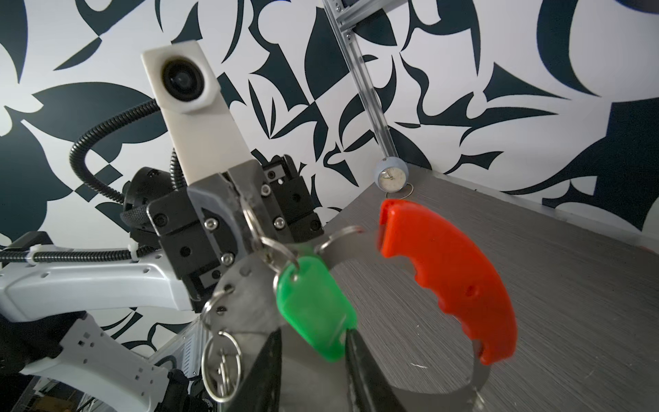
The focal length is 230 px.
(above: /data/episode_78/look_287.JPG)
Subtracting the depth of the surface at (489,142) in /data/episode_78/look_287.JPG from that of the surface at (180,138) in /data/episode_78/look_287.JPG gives -33.1 centimeters.
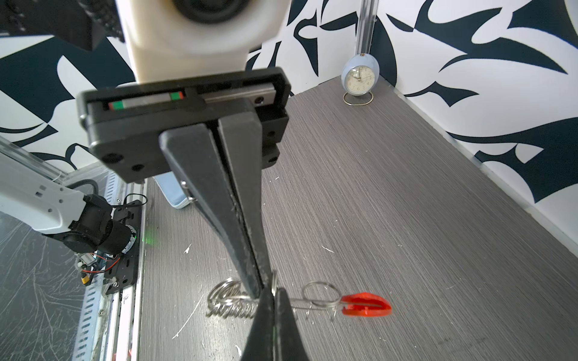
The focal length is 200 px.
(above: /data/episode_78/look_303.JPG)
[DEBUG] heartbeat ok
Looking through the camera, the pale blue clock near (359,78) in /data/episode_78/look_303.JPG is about 49.8 centimeters away.
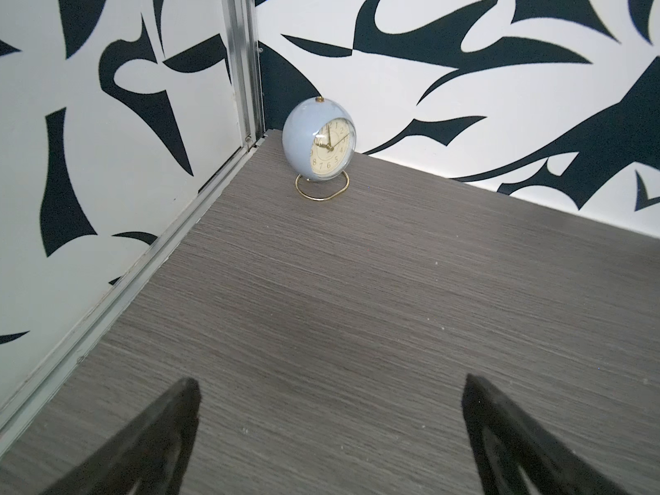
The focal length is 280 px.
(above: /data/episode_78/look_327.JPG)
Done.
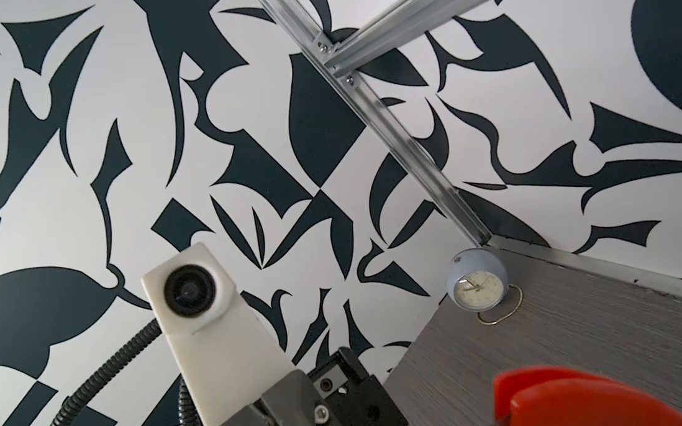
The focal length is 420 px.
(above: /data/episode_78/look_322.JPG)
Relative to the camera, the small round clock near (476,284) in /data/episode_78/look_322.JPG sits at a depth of 62.6 centimeters.
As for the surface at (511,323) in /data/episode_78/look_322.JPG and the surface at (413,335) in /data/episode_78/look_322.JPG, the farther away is the surface at (413,335) in /data/episode_78/look_322.JPG.
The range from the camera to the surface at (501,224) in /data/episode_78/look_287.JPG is 43.8 centimeters.
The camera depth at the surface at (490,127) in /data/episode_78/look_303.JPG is 38.9 centimeters.
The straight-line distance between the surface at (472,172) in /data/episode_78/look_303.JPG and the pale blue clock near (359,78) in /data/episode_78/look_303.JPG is 30.3 centimeters.
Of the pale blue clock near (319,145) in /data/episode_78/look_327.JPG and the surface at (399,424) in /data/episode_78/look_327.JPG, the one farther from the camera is the pale blue clock near (319,145) in /data/episode_78/look_327.JPG.
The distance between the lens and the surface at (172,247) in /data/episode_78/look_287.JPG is 14.3 centimeters.
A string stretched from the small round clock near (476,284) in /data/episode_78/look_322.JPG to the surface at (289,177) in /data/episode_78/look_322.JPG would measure 33.6 centimeters.
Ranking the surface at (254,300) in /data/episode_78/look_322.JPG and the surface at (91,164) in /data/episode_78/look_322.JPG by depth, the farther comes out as the surface at (254,300) in /data/episode_78/look_322.JPG.
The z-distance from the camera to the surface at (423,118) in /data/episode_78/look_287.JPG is 58.1 centimeters.
